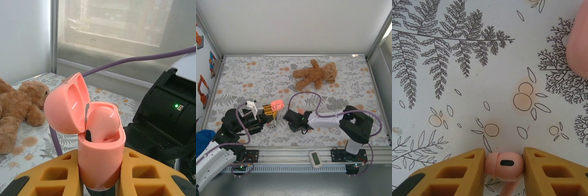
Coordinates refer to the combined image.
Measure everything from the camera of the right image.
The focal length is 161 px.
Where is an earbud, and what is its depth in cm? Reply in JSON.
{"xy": [504, 164], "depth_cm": 8.3}
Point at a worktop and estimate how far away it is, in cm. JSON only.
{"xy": [474, 81], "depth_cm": 9.2}
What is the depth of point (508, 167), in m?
0.082
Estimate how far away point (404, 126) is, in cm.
9.7
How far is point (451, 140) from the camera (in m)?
0.096
